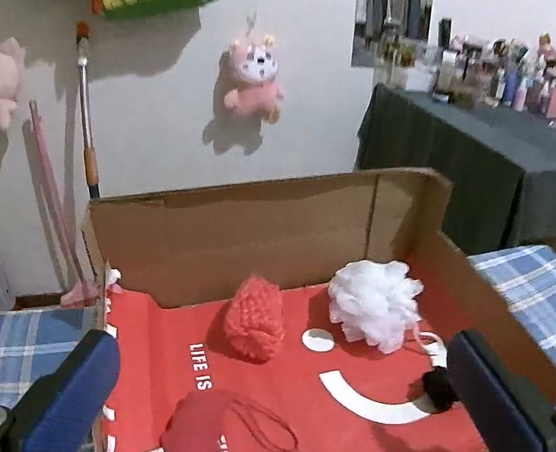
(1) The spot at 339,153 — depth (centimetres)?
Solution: It's 136.9 cm away.
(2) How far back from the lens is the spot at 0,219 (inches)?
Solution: I'd say 44.1 in.
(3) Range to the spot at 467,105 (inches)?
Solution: 43.8 in, roughly.
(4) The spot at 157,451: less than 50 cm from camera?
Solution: yes
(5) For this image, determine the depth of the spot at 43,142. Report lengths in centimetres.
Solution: 100.2 cm, roughly.
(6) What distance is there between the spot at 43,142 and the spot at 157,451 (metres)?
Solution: Roughly 1.038 m.
